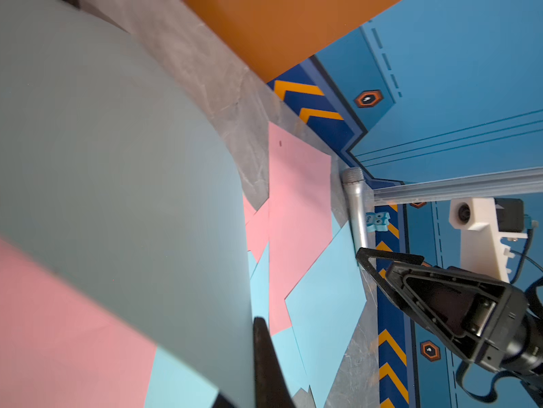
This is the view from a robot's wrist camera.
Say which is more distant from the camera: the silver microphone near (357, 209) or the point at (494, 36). The silver microphone near (357, 209) is more distant.
